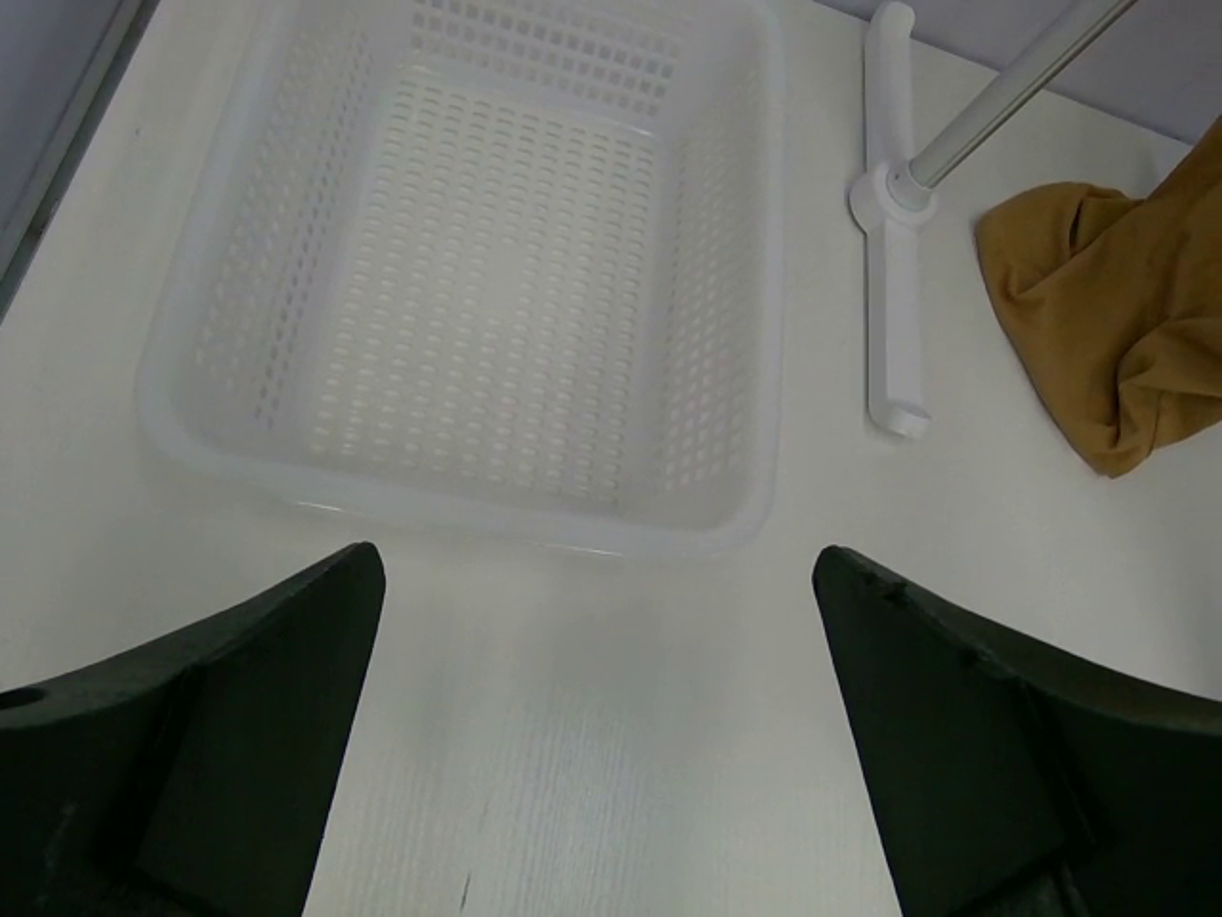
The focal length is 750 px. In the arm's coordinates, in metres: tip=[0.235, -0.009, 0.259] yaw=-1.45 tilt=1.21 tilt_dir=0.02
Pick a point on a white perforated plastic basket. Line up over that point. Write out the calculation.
White perforated plastic basket: pixel (472, 287)
Spot straight below the gripper: (479, 655)
Error right in the image ~ -0.019 m
Error up in the image ~ 0.210 m
Image right, in the arm's axes = (cos(yaw), sin(yaw)) = (cos(-1.45), sin(-1.45)) = (0.121, -0.993)
Image up, in the arm's axes = (-sin(yaw), cos(yaw)) = (0.993, 0.121)
Move = error right * image right + error up * image up = -0.019 * (0.121, -0.993) + 0.210 * (0.993, 0.121) = (0.206, 0.044) m
Goal = tip + move = (0.235, -0.009) + (0.206, 0.044) = (0.441, 0.035) m
Distance to move = sqrt(0.206**2 + 0.044**2) = 0.211 m
Lined up before moving (within 0.02 m)? 0.211 >= 0.02, so no
